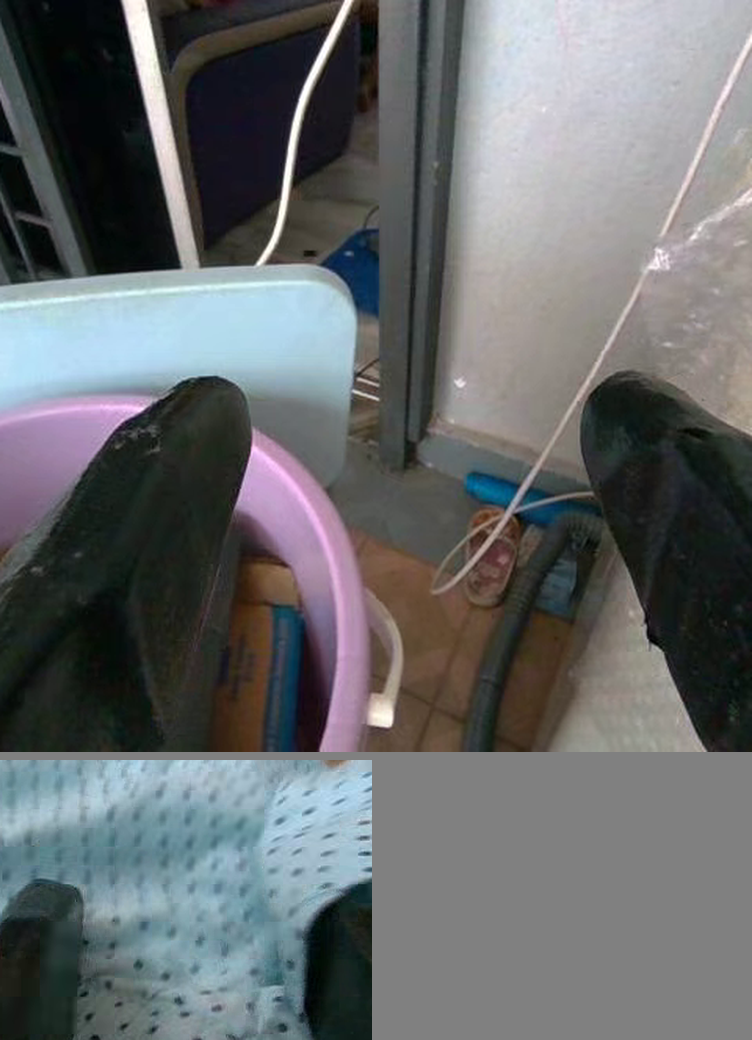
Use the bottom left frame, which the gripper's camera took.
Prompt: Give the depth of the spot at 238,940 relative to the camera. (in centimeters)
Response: Close to 10.1 cm.

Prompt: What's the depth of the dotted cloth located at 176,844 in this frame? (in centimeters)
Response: The depth is 11.2 cm.

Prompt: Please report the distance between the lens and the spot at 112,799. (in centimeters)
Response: Roughly 11.4 cm.

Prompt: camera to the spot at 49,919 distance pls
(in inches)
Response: Its depth is about 2.8 in.

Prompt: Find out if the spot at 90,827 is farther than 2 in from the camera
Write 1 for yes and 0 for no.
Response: 1

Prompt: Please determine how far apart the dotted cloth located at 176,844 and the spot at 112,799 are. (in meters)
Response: Looks like 0.019 m.

